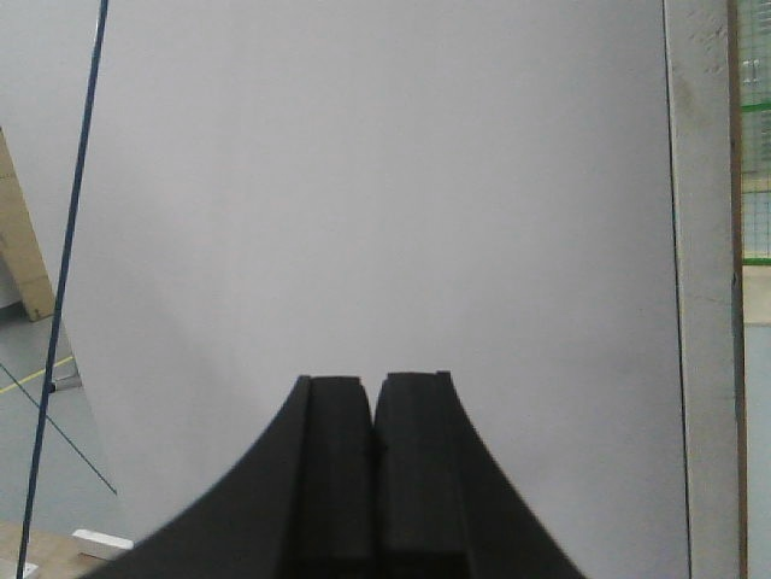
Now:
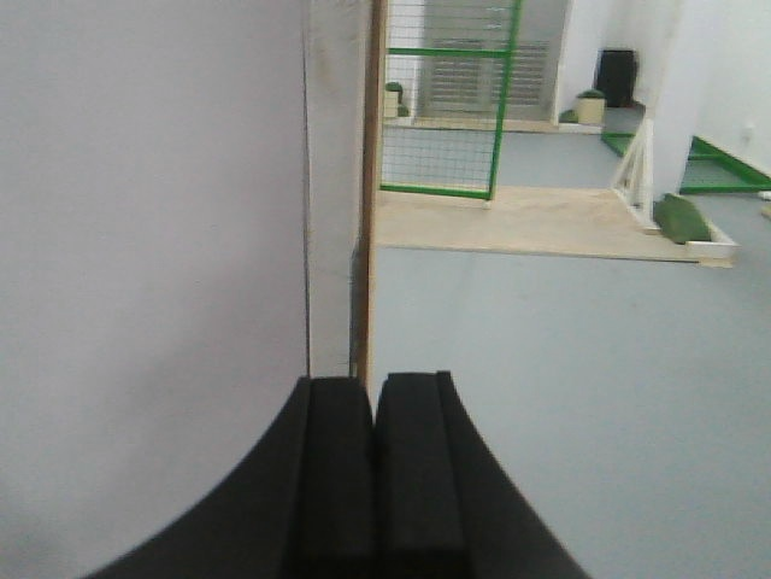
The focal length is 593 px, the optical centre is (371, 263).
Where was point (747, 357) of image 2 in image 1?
out of view
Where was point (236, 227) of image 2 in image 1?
[598, 266]
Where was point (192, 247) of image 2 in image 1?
[554, 290]
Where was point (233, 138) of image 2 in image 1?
[594, 181]
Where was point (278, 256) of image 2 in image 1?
[644, 291]
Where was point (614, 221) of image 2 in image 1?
out of view
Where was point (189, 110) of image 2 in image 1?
[552, 163]
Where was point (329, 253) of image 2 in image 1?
[701, 283]
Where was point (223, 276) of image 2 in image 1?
[586, 316]
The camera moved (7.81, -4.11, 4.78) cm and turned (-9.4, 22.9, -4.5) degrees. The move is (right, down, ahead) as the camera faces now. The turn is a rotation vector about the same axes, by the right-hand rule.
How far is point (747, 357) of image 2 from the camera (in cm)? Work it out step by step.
Match in image 1: out of view, so can't triangulate
Estimated depth ≈ 220.5 cm
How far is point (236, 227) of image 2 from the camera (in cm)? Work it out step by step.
Match in image 1: (598, 266)
Lens distortion: small
Corrected for the turn = (598, 266) rotated by (9.4, -22.9, 4.5) degrees = (354, 178)
Disparity in x = 354 - 236 = 118 px
Pixels from centre = 354 - 371 = -17 px
Depth = (focal length · move right - pixels from centre · move ahead) / disparity = (593 · 7.81 - (-17) · 4.78) / 118 = (4631.33 - (-81.26)) / 118 = 4712.59 / 118 = 39.9 cm
